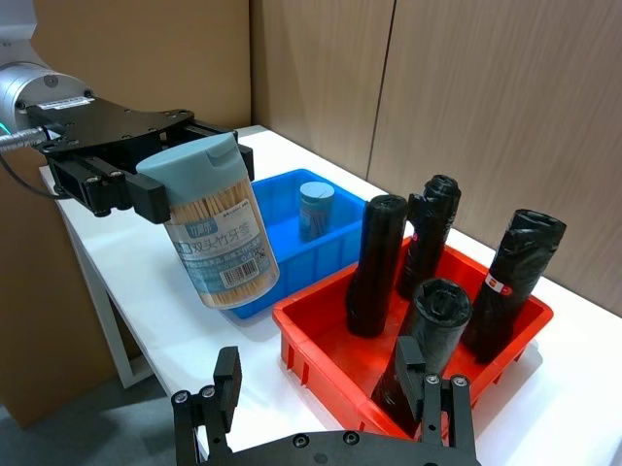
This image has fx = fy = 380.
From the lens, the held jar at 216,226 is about 7.0 in away.
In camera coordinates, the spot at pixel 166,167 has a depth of 6.5 in.
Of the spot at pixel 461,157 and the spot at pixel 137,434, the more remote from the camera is the spot at pixel 137,434.
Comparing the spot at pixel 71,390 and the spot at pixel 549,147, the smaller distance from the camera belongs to the spot at pixel 549,147.
